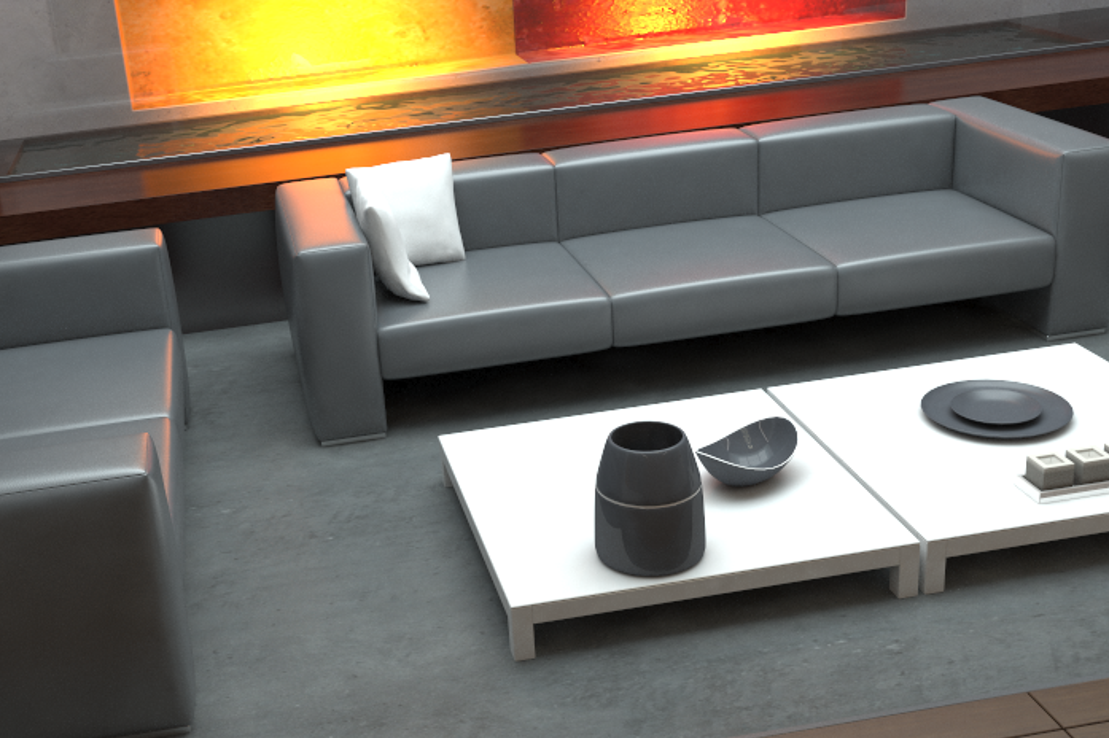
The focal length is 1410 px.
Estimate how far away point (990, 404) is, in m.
3.942
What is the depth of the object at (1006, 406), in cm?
395.6
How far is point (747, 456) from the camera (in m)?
3.660
